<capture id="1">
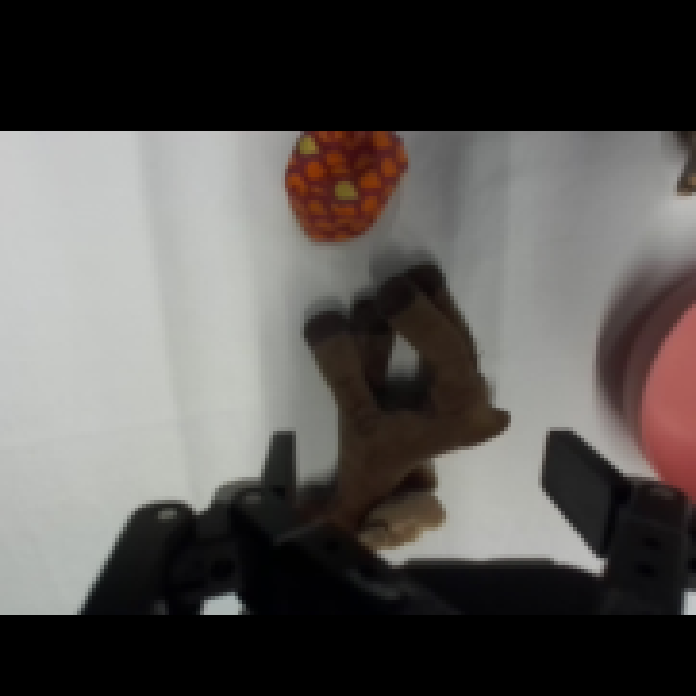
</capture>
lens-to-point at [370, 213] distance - 27.6 cm
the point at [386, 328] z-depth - 30.8 cm
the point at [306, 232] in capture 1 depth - 31.7 cm
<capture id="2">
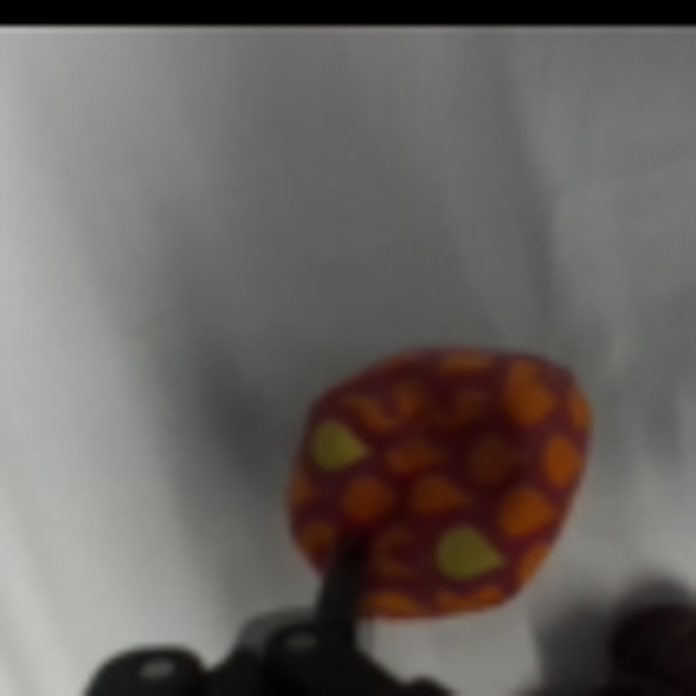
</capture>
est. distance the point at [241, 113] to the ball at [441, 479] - 10.3 cm
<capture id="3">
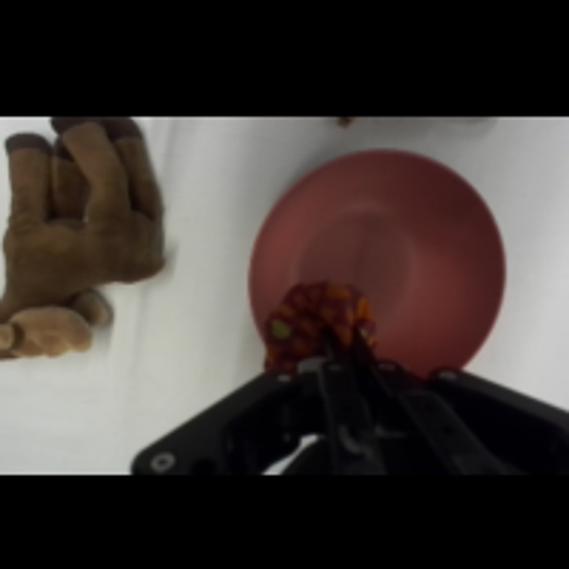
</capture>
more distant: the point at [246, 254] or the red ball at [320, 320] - the point at [246, 254]
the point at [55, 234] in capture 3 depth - 24.0 cm
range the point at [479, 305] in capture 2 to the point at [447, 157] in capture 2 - 3.7 cm
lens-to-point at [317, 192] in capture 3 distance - 25.0 cm
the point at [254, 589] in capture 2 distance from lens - 20.5 cm
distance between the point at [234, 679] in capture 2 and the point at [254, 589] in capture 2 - 10.4 cm
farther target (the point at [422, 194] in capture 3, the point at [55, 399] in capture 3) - the point at [55, 399] in capture 3
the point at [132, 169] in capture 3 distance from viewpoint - 25.9 cm
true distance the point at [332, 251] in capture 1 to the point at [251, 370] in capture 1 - 10.5 cm
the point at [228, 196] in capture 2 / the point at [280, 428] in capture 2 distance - 5.8 cm
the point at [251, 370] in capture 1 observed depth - 34.3 cm
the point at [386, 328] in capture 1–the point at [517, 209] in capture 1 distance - 11.5 cm
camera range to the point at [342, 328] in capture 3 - 14.7 cm
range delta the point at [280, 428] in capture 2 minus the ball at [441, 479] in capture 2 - 4.7 cm
